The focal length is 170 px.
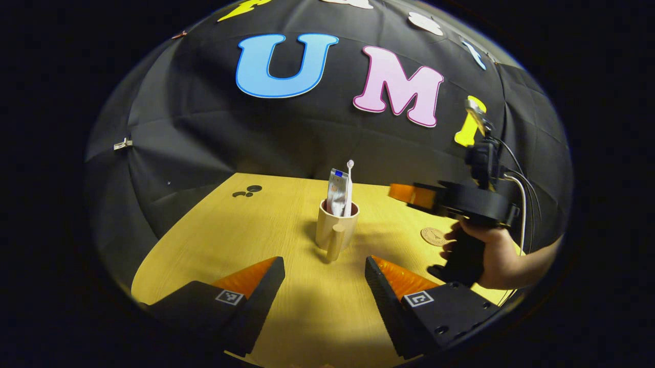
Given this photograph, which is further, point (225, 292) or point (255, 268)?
point (255, 268)

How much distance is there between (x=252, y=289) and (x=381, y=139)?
0.578 m

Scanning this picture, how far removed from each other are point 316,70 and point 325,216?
0.457 meters

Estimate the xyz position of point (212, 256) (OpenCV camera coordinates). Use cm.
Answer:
(-22.3, 15.2, 23.4)

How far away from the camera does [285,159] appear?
57.9 cm

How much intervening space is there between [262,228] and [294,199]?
0.174 m

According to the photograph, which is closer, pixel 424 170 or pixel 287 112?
pixel 287 112

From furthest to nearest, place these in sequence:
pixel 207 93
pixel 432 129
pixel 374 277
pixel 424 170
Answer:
pixel 424 170 → pixel 432 129 → pixel 207 93 → pixel 374 277

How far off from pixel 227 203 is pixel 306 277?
0.335m

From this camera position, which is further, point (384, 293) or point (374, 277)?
point (374, 277)

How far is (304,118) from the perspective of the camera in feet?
1.559

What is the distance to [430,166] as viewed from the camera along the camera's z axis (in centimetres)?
60.6

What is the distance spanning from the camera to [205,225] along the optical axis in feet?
1.015

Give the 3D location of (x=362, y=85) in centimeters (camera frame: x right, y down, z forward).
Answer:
(11.0, -35.9, 40.8)

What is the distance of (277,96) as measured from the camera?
407 millimetres

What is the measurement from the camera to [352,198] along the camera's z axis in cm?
54.3

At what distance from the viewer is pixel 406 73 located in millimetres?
374

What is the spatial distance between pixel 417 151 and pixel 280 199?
0.541 m

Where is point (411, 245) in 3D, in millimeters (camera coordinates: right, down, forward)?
(207, 161, 340)

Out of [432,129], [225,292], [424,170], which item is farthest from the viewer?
[424,170]

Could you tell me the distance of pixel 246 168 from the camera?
59.8 cm

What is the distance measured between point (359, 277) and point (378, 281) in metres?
0.189

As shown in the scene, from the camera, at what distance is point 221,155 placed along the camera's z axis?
53.3cm
